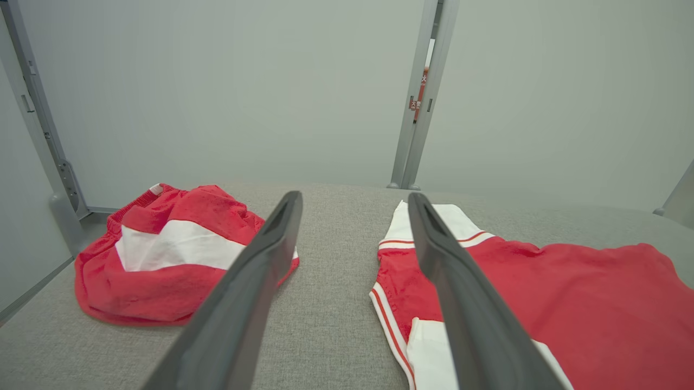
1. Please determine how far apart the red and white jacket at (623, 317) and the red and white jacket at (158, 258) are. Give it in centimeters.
45.6 centimetres.
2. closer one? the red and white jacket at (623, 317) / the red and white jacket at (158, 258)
The red and white jacket at (158, 258).
